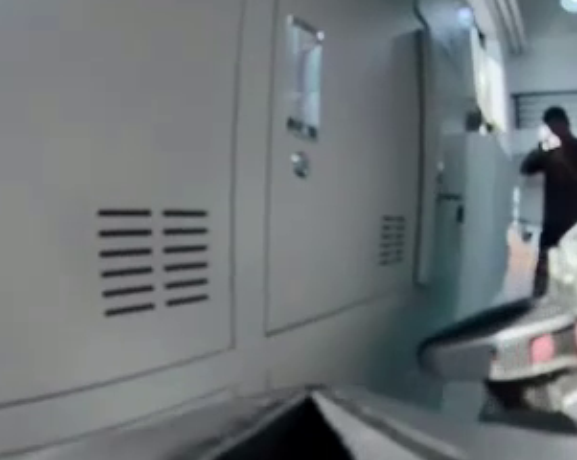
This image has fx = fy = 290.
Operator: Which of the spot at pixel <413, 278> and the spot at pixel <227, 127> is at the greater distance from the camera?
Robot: The spot at pixel <413, 278>, I'd say.
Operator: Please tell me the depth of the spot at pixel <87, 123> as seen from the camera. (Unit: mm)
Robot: It's about 131mm away.
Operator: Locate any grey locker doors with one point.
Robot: <56, 117>
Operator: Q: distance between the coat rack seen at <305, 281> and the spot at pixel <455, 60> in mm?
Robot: I don't see a coat rack.
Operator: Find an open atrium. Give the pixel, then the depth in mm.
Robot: I don't see any open atrium in this image.
